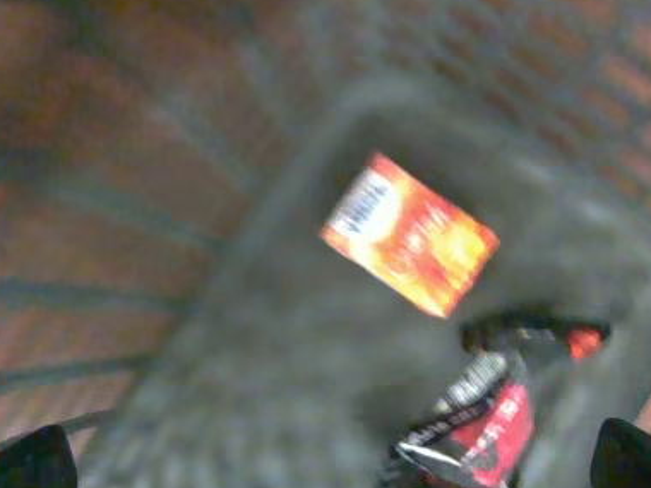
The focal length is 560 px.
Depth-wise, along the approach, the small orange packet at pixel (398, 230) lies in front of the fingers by 20.7 cm.
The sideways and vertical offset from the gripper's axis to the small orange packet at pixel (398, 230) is 3.3 cm to the right and 4.8 cm down.
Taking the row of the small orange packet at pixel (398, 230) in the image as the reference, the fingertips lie below it.
